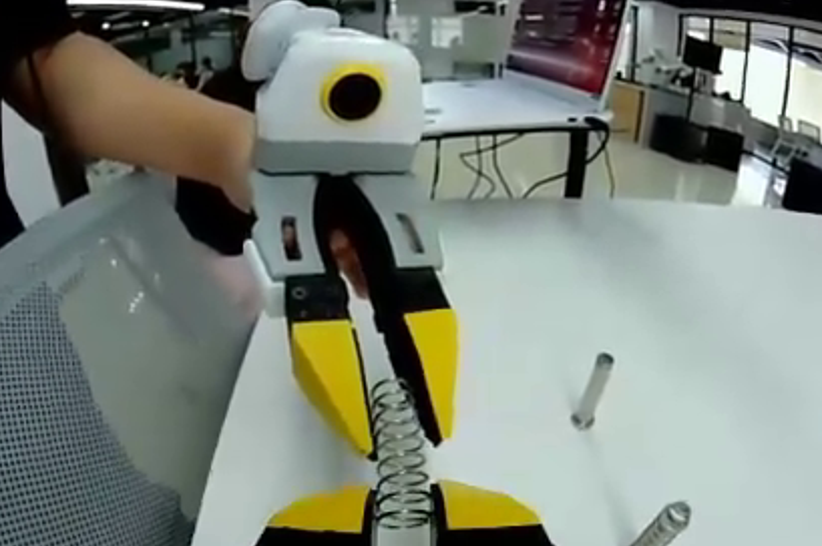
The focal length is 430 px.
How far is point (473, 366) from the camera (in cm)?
32.0
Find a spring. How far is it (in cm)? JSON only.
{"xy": [400, 504], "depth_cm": 11.7}
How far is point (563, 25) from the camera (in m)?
0.496
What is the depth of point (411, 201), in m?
0.196
